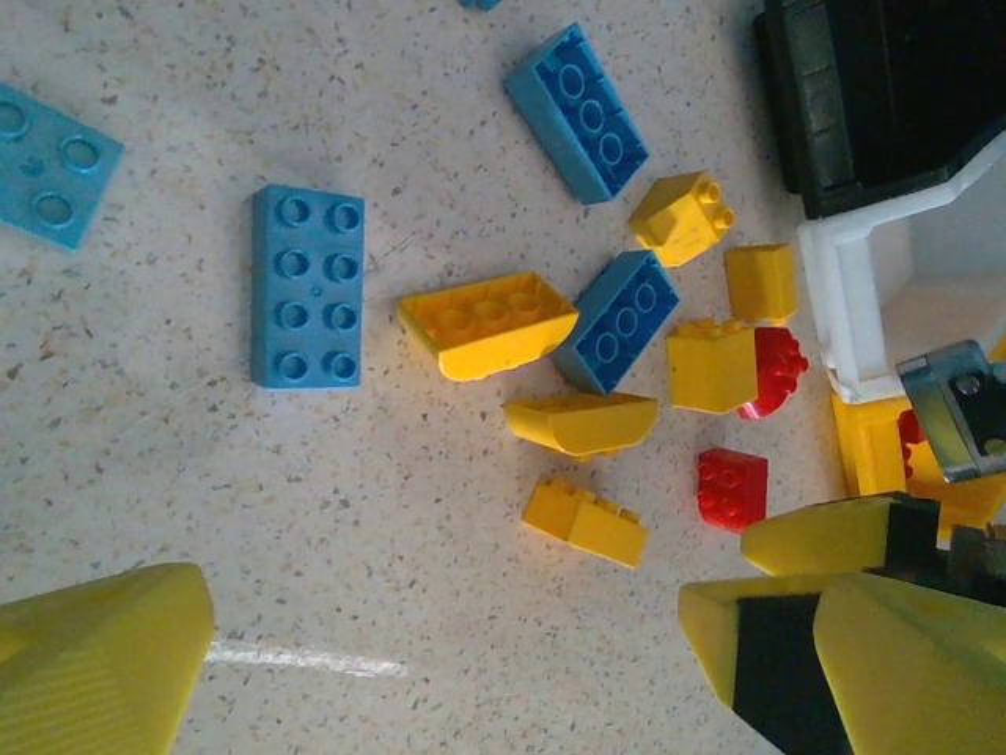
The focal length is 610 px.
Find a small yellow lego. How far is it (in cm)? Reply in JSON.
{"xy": [682, 216], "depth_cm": 28.5}
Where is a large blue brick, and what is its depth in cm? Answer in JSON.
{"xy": [308, 232], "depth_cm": 19.2}
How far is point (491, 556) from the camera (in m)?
0.271
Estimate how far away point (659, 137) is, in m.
0.304
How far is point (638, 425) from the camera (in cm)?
27.0
